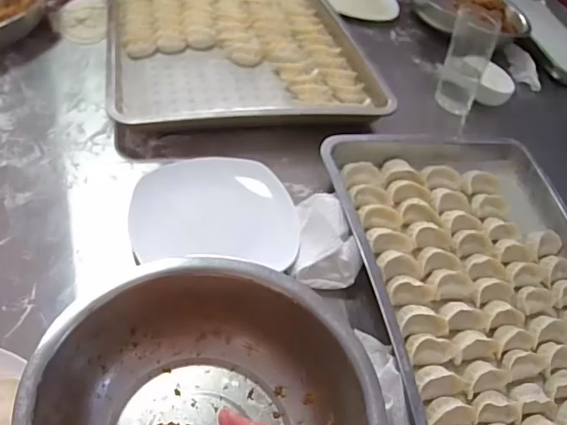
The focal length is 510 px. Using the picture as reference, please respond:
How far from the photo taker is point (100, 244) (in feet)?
1.705

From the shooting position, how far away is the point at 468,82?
758 mm

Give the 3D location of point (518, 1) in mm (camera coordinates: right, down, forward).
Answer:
(633, -563, 1136)

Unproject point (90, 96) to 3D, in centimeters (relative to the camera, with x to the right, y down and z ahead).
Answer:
(-27.0, -18.0, 69.9)

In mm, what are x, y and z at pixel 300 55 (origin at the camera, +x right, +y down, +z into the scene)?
(37, -248, 780)

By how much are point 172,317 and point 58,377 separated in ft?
0.409

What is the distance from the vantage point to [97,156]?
0.620 metres

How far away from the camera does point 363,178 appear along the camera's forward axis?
61.1cm

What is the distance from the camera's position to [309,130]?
27.51 inches

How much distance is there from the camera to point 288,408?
0.435 metres

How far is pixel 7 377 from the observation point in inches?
15.64

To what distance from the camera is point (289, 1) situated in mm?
902

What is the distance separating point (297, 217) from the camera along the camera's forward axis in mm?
562
